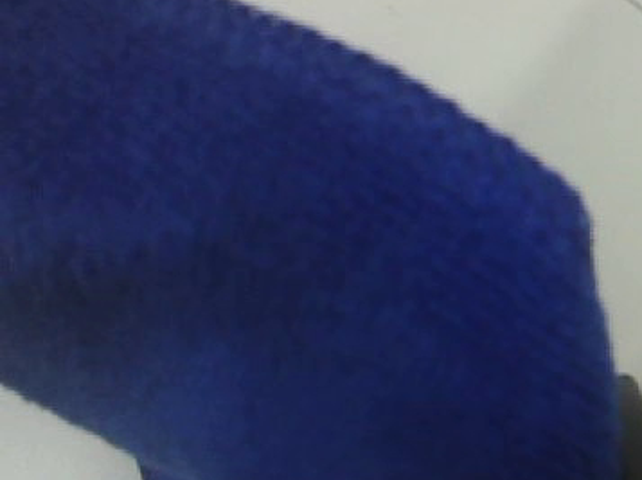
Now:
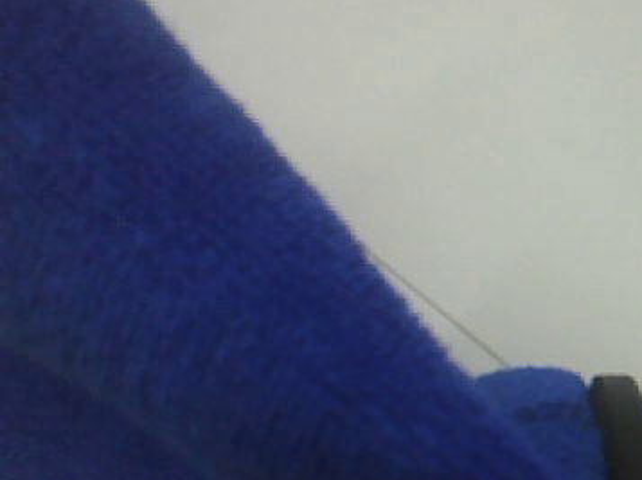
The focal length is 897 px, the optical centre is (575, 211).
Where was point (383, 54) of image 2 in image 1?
out of view
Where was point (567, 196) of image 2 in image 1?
out of view
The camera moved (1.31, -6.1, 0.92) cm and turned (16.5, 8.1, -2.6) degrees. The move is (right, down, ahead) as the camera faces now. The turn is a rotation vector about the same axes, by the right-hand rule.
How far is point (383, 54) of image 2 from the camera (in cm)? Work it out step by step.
Same point in image 1: out of view, so can't triangulate
Estimated depth: about 75.5 cm
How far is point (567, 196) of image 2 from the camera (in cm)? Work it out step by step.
Same point in image 1: out of view, so can't triangulate
Estimated depth: about 75.8 cm
